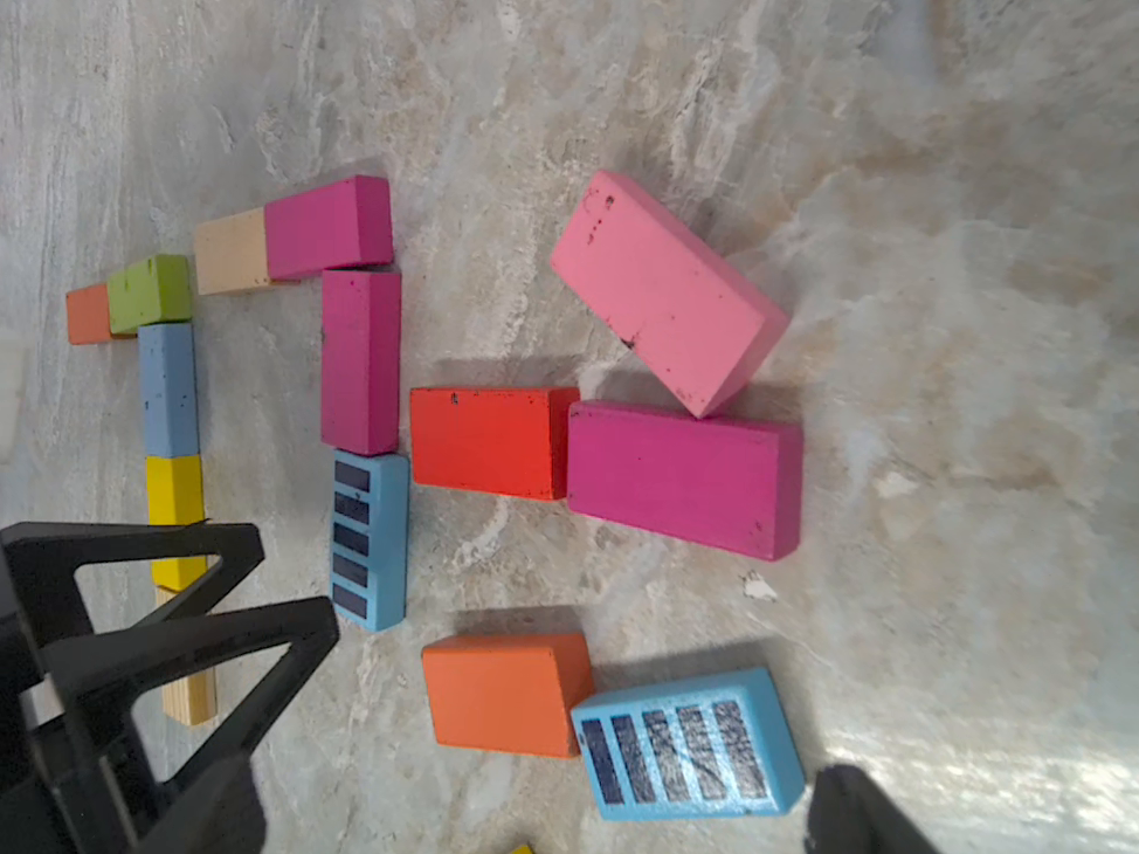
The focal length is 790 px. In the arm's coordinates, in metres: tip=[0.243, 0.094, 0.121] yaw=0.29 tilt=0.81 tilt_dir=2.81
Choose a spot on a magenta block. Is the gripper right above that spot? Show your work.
Magenta block: at (694, 480)
Where the gripper would land: (874, 584)
Offset right in the picture ≈ -0.039 m
Offset up in the picture ≈ 0.021 m
Picture right, in the arm's axes = (cos(yaw), sin(yaw)) = (cos(0.29), sin(0.29)) = (0.958, 0.286)
Picture up, in the arm's axes = (-sin(yaw), cos(yaw)) = (-0.286, 0.958)
Move = offset right × picture right + offset up × picture up = -0.039 × (0.958, 0.286) + 0.021 × (-0.286, 0.958) = (-0.043, 0.009) m
Goal = tip + move = (0.243, 0.094) + (-0.043, 0.009) = (0.200, 0.103) m
Length of the move = √((-0.043)² + 0.009²) = 0.044 m
Lined up (within 0.02 m)? 0.044 ≥ 0.02, so no
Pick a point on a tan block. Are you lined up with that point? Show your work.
Tan block: at (226, 240)
Where the gripper would land: (874, 584)
Offset right in the picture ≈ -0.263 m
Offset up in the picture ≈ 0.090 m
Picture right, in the arm's axes = (cos(yaw), sin(yaw)) = (cos(0.29), sin(0.29)) = (0.958, 0.286)
Picture up, in the arm's axes = (-sin(yaw), cos(yaw)) = (-0.286, 0.958)
Move = offset right × picture right + offset up × picture up = -0.263 × (0.958, 0.286) + 0.090 × (-0.286, 0.958) = (-0.278, 0.011) m
Goal = tip + move = (0.243, 0.094) + (-0.278, 0.011) = (-0.035, 0.105) m
Length of the move = √((-0.278)² + 0.011²) = 0.278 m
Lined up (within 0.02 m)? 0.278 ≥ 0.02, so no
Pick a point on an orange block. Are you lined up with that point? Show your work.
Orange block: at (506, 684)
Where the gripper would land: (874, 584)
Offset right in the picture ≈ -0.104 m
Offset up in the picture ≈ -0.046 m
Picture right, in the arm's axes = (cos(yaw), sin(yaw)) = (cos(0.29), sin(0.29)) = (0.958, 0.286)
Picture up, in the arm's axes = (-sin(yaw), cos(yaw)) = (-0.286, 0.958)
Move = offset right × picture right + offset up × picture up = -0.104 × (0.958, 0.286) + (-0.046) × (-0.286, 0.958) = (-0.086, -0.074) m
Goal = tip + move = (0.243, 0.094) + (-0.086, -0.074) = (0.157, 0.020) m
Length of the move = √((-0.086)² + (-0.074)²) = 0.113 m
Lined up (within 0.02 m)? 0.113 ≥ 0.02, so no
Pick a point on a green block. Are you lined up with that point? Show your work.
Green block: at (147, 294)
Where the gripper would land: (874, 584)
Offset right in the picture ≈ -0.341 m
Offset up in the picture ≈ 0.070 m
Picture right, in the arm's axes = (cos(yaw), sin(yaw)) = (cos(0.29), sin(0.29)) = (0.958, 0.286)
Picture up, in the arm's axes = (-sin(yaw), cos(yaw)) = (-0.286, 0.958)
Move = offset right × picture right + offset up × picture up = -0.341 × (0.958, 0.286) + 0.070 × (-0.286, 0.958) = (-0.347, -0.030) m
Goal = tip + move = (0.243, 0.094) + (-0.347, -0.030) = (-0.104, 0.064) m
Length of the move = √((-0.347)² + (-0.030)²) = 0.348 m
Lined up (within 0.02 m)? 0.348 ≥ 0.02, so no
